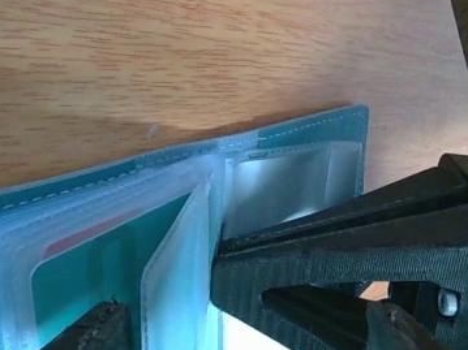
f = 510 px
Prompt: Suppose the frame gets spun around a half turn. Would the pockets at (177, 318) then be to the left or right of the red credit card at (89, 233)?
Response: left

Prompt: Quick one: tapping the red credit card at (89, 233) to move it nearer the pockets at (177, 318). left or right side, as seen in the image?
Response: left

